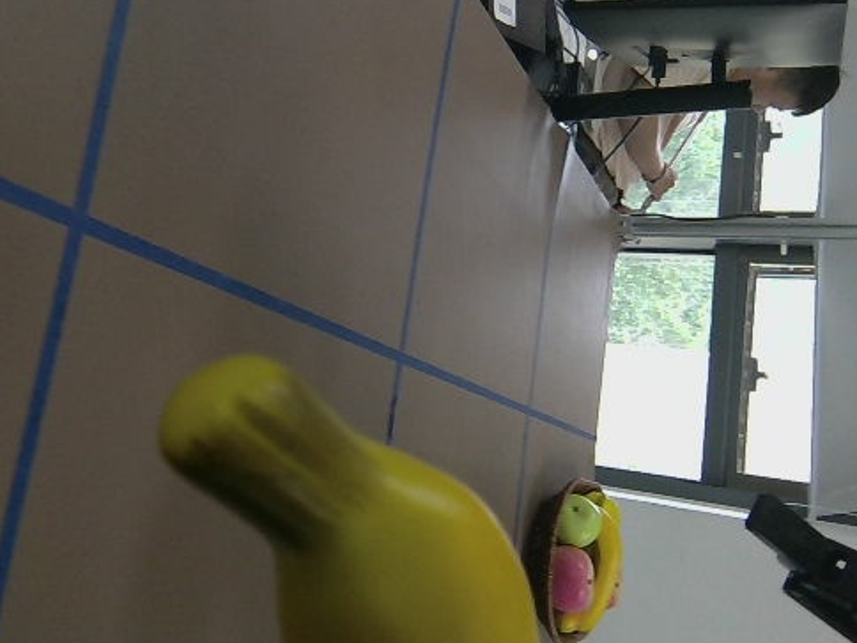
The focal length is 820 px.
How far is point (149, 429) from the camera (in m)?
0.484
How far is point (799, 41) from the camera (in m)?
1.108
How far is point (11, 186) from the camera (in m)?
0.395
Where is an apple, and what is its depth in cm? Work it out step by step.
Pixel: (579, 518)
Opposite edges: (575, 544), (584, 497)
Apparent size = sqrt((584 - 575)**2 + (544 - 497)**2) = 48 px
Actual size ~ 6.5 cm
Depth = focal length * actual size / apparent size = 820 * 6.5 / 48 = 111.0 cm
